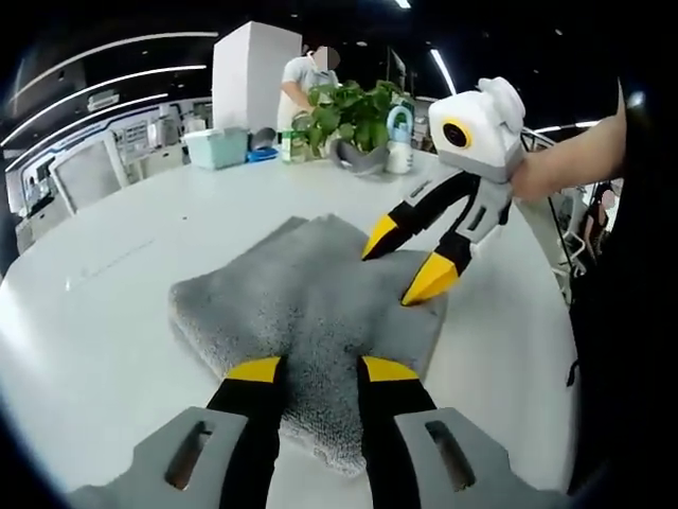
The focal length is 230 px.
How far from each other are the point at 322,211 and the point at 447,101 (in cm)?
24.8

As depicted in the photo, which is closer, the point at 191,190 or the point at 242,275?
the point at 242,275

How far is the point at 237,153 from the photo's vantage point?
2.093ft

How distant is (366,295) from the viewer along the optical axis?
6.18 inches

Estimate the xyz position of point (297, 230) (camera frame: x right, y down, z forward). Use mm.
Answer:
(-30, -26, 207)

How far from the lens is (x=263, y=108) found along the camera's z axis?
8.527 feet

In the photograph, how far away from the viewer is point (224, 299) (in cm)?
13.7

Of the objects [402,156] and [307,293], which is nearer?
[307,293]

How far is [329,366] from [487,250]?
0.995 ft

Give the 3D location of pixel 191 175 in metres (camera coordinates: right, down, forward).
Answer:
(-0.427, -0.256, 0.569)

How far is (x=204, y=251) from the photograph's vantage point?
0.789 ft

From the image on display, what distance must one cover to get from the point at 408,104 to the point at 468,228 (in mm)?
623

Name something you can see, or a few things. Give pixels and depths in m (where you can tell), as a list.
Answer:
- grey towel (302, 308): 0.141 m
- spray bottle (399, 138): 0.552 m
- potted plant (354, 111): 0.526 m
- white table (95, 318)
- teal box (215, 145): 0.557 m

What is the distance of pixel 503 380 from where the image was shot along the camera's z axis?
0.383 feet

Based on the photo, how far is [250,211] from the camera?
337 mm

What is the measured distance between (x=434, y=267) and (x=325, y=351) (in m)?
0.097

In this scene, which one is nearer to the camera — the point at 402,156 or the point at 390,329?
the point at 390,329

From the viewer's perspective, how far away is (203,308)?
12.8 centimetres
